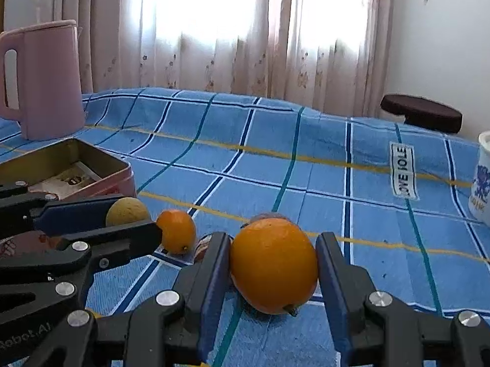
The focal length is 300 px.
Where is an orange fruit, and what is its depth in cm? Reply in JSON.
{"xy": [271, 257], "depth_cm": 10.7}
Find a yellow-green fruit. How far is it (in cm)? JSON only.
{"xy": [128, 210], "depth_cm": 14.5}
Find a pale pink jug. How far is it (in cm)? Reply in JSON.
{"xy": [48, 101], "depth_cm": 42.9}
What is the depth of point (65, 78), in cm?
44.1
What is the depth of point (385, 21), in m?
2.106
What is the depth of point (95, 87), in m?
1.027
